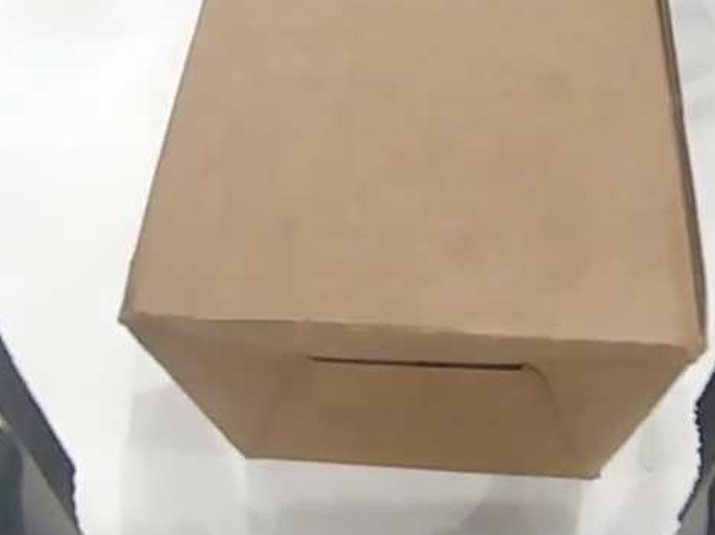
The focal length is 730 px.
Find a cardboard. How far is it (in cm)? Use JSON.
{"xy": [419, 236], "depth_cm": 10.3}
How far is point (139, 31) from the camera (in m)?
0.244
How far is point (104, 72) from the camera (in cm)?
23.6
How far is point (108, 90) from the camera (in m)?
0.232
